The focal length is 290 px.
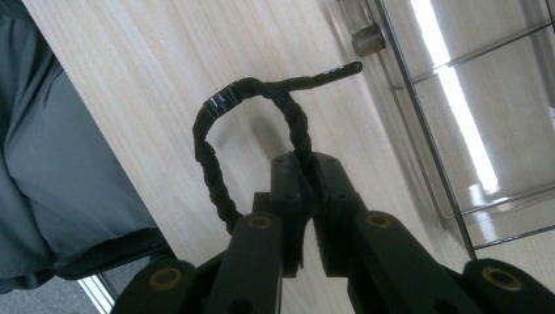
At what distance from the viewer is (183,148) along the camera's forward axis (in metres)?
0.145

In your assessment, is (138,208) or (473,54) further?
(138,208)

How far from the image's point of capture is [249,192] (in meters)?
0.146

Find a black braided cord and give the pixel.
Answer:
[202,131]

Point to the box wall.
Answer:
(473, 98)

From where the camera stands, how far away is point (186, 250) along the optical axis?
0.159 metres

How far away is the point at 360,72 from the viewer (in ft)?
0.418

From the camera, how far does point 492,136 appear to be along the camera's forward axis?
0.126 m

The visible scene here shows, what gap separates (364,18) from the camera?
0.402 feet

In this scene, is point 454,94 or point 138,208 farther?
point 138,208

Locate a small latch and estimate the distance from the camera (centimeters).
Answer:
[367, 39], 10.8 centimeters

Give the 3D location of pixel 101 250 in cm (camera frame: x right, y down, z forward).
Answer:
(-20.0, 10.7, 32.2)

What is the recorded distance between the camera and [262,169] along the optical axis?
0.468 feet

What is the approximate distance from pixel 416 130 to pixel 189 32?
0.115 m

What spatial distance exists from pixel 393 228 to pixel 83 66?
15.6cm

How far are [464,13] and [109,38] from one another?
0.525 ft

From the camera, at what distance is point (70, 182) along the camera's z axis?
194 mm

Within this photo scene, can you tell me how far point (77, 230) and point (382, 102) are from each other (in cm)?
24.3

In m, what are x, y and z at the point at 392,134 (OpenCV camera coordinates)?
(0.053, -0.011, 0.132)

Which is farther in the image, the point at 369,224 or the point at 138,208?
the point at 138,208
